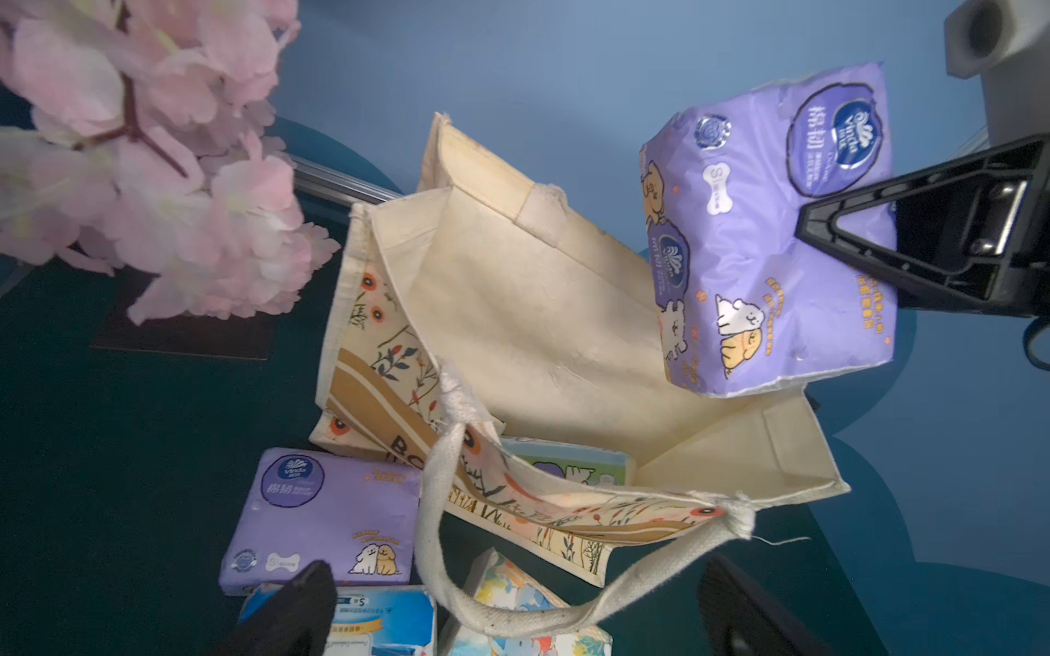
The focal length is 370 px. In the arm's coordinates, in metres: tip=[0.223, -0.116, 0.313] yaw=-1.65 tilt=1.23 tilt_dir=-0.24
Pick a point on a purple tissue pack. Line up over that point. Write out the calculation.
Purple tissue pack: at (330, 509)
Where the gripper would land: (376, 633)
Offset right in the image ≈ -0.053 m
Offset up in the image ≈ 0.073 m
Image right, in the arm's axes = (cos(yaw), sin(yaw)) = (cos(-1.65), sin(-1.65)) = (-0.079, -0.997)
Image up, in the arm's axes = (-sin(yaw), cos(yaw)) = (0.997, -0.079)
Move = offset right * image right + offset up * image up = -0.053 * (-0.079, -0.997) + 0.073 * (0.997, -0.079) = (0.077, 0.047) m
Goal = tip + move = (0.223, -0.116) + (0.077, 0.047) = (0.300, -0.069) m
Distance to move = sqrt(0.077^2 + 0.047^2) = 0.090 m
Already lined up (within 0.02 m)? 0.090 >= 0.02, so no
